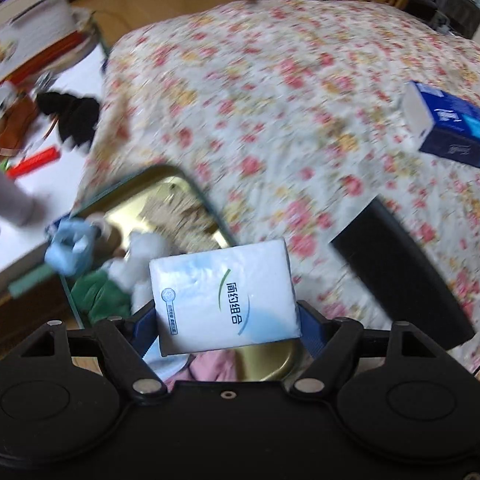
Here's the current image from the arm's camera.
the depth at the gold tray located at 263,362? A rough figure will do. 27 cm
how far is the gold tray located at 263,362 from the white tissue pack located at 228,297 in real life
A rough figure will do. 19 cm
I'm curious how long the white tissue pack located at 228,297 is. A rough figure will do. 6 cm
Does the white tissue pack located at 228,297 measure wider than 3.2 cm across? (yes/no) yes
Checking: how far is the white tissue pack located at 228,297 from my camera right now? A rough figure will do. 12 cm
